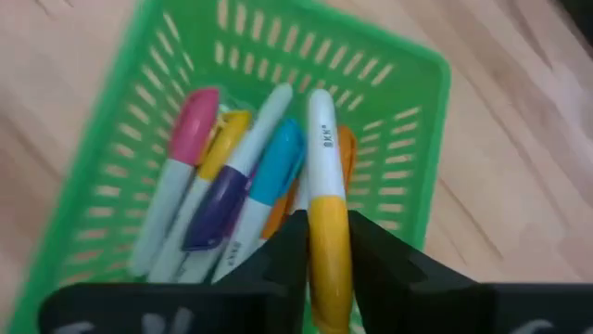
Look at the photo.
Figure out the three-component gripper-frame offset to the green bin at (389, 110). Give it in centimeters. Answer in a sentence. -> The move that takes the tool tip to the green bin at (389, 110), in its own frame, is 3.2 centimetres right, 3.2 centimetres up and 4.4 centimetres forward.
Robot, how far are your fingertips from the yellow cap at (326, 223) (centimeters)? Answer in a sentence. -> The yellow cap at (326, 223) lies roughly 1.9 centimetres from the fingertips.
